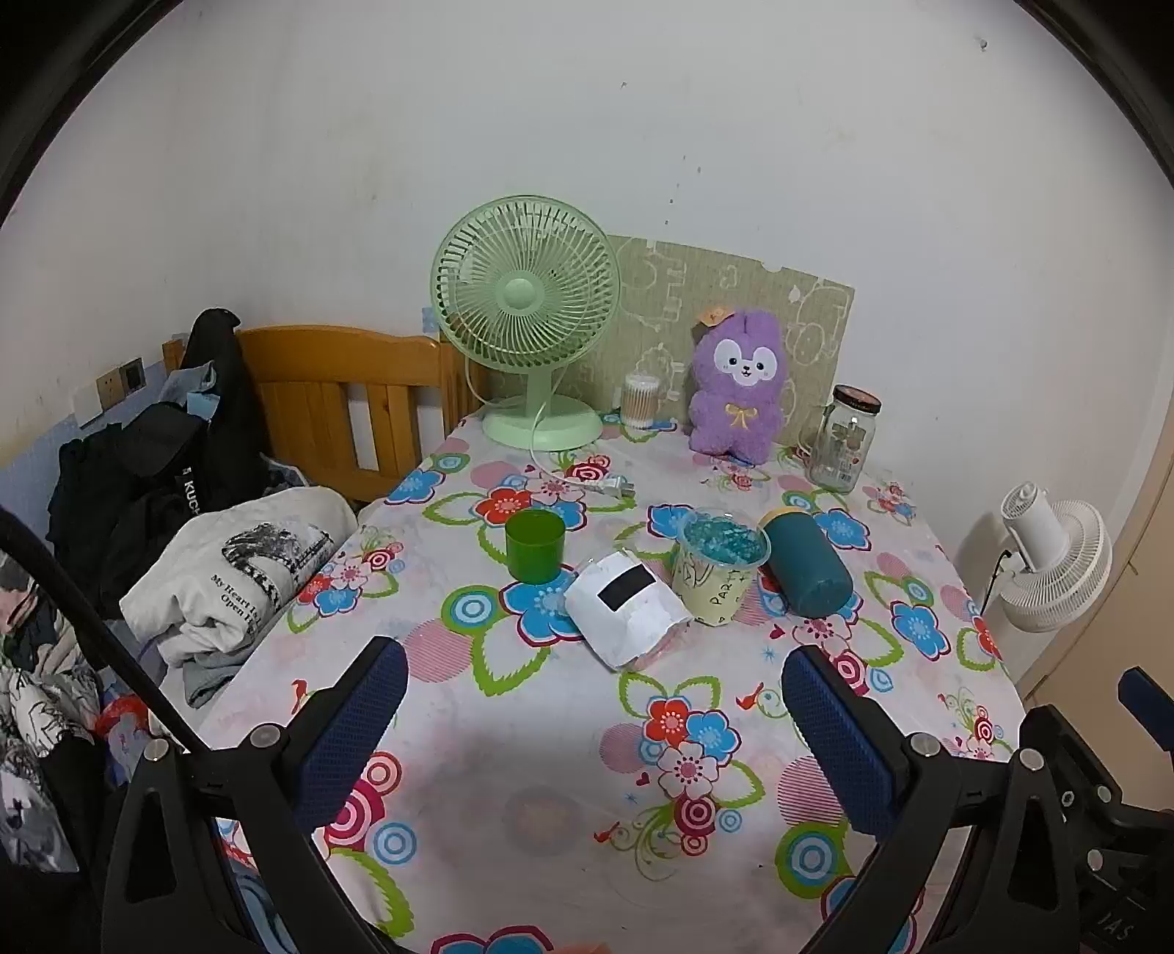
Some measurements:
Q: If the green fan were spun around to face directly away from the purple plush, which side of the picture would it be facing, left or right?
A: left
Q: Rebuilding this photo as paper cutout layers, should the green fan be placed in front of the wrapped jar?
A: no
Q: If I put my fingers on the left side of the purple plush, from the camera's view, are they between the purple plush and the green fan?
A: yes
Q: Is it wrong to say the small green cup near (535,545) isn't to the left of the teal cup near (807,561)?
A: yes
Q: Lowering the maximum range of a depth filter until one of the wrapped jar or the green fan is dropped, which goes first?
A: the green fan
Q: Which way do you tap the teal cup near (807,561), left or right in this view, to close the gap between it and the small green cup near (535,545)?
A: left
